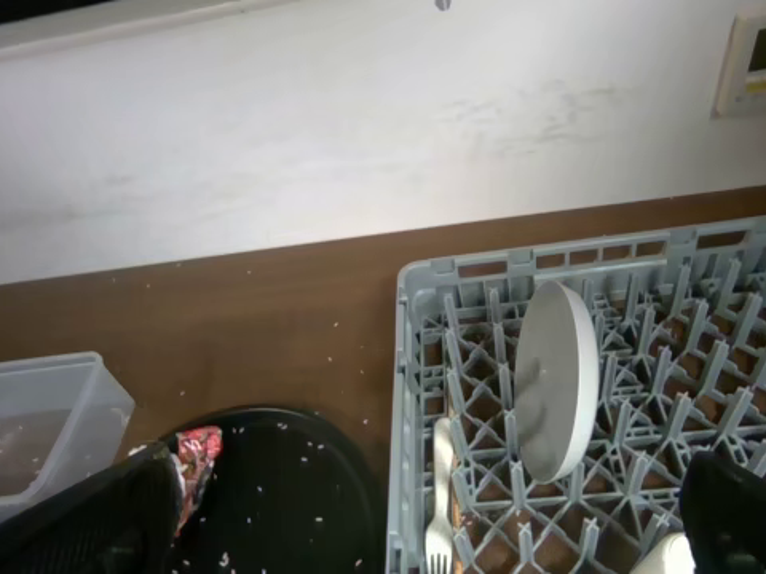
Relative to my fingers, the white fork is on my right.
Measured along the approach axis, the fingertips are short of the white fork by 28.0 centimetres.
To point right at the white fork, the image-frame shift for the gripper is down.
